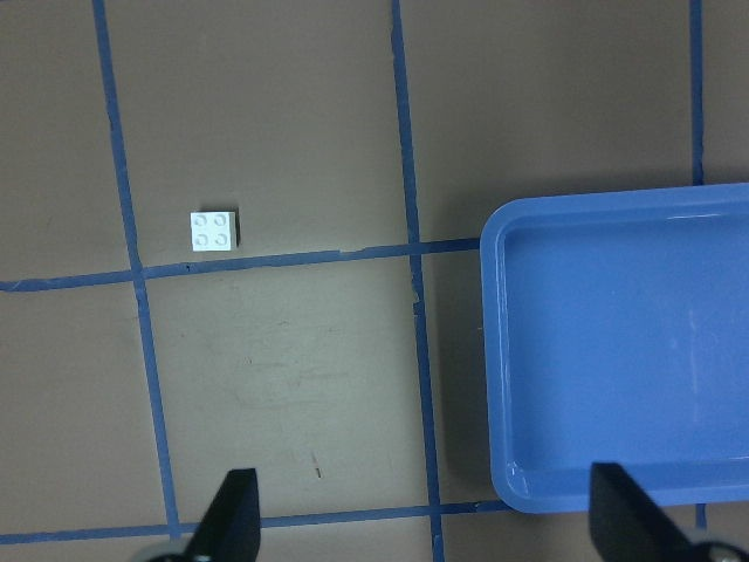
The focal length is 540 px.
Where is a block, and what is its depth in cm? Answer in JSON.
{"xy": [214, 228], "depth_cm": 44.8}
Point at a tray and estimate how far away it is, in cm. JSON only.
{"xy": [617, 292], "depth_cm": 46.2}
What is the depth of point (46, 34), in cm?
44.8
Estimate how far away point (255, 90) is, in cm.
45.1
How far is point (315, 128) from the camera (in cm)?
45.4
